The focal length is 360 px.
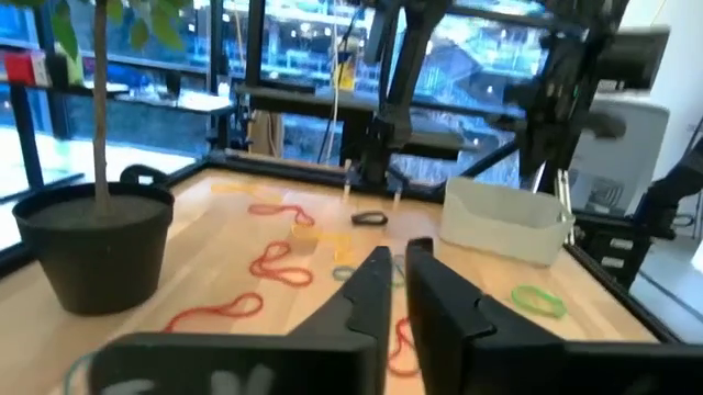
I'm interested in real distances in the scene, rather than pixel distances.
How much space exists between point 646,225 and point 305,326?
0.922 m

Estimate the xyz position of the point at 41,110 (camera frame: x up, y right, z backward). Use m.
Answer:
(0.874, -3.009, -3.375)

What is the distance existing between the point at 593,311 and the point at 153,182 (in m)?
0.698

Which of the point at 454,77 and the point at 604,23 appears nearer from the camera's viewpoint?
the point at 604,23

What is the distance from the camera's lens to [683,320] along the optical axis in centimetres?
199.1

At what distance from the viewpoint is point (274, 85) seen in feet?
3.745

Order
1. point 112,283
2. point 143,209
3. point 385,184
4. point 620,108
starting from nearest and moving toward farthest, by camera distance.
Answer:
point 112,283, point 143,209, point 385,184, point 620,108

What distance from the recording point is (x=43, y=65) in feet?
6.543

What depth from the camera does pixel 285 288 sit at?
405 mm

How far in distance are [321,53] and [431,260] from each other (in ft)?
10.873

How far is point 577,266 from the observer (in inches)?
22.29

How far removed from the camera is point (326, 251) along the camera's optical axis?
1.640 ft

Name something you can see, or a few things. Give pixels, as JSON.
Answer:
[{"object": "bin", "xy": [505, 219]}]

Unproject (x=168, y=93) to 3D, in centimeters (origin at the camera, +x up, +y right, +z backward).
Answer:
(62.9, -108.8, -206.4)

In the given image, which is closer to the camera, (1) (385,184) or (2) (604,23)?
(2) (604,23)

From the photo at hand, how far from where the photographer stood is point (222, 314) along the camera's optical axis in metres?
0.349

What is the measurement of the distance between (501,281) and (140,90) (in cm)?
224.1

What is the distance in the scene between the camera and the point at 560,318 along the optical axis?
42.4 centimetres
